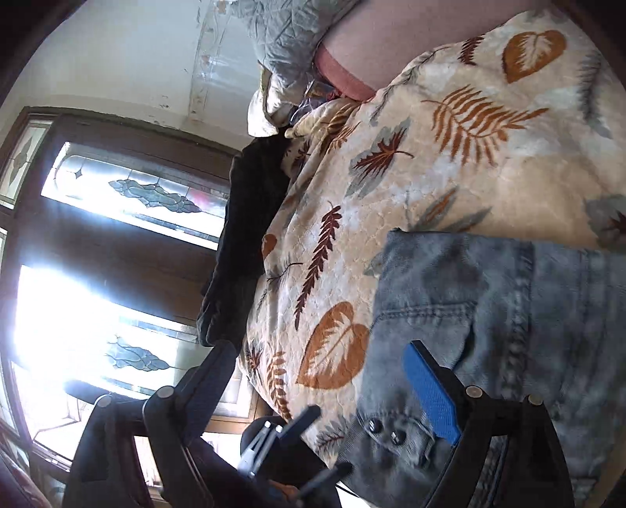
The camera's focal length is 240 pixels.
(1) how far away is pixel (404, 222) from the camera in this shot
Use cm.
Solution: 26.0 cm
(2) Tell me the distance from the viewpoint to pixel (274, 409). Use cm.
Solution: 41.7 cm
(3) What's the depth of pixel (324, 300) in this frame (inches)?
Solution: 14.0 in
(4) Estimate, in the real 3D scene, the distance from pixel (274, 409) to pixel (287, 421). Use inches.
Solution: 2.9 in
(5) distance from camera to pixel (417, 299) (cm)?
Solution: 17.4 cm
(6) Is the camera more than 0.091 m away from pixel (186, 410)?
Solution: No
